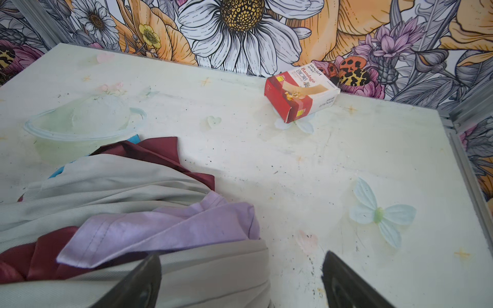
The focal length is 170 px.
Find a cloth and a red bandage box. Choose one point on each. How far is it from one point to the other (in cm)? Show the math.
Cloth: pixel (213, 221), depth ≈ 17.2 cm
Red bandage box: pixel (300, 91), depth ≈ 38.5 cm
Gap in the image plane ≈ 25.9 cm
Depth gap = 38.5 − 17.2 = 21.3 cm
Straight-line distance = √(gap in the image plane² + depth gap²) = √(25.9² + 21.3²) = 33.5 cm
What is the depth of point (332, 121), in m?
0.399
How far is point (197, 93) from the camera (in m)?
0.445
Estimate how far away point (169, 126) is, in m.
0.393
